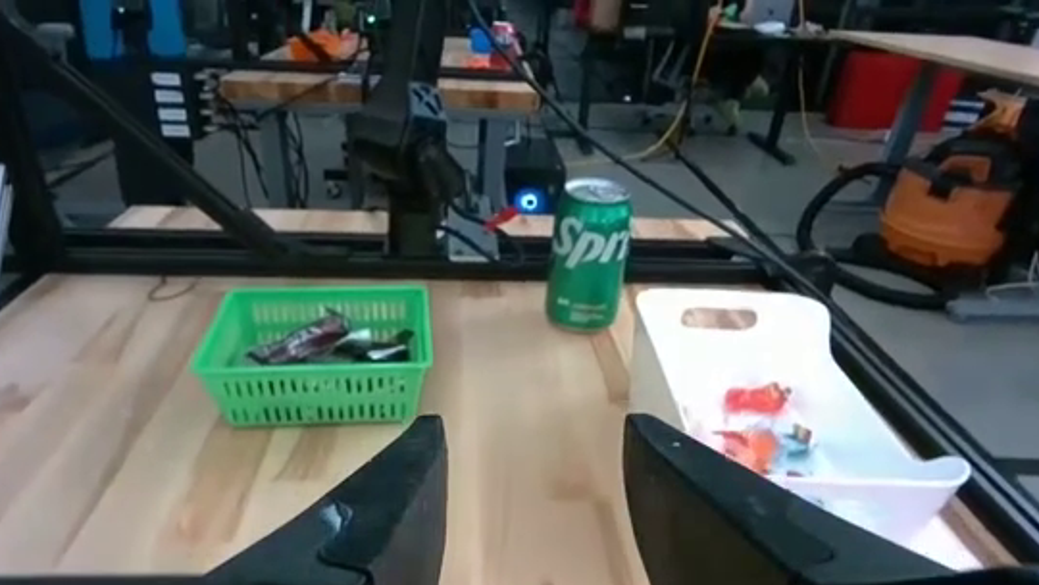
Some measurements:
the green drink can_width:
2.4 inches.
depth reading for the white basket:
17.5 inches.
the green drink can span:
4.9 inches.
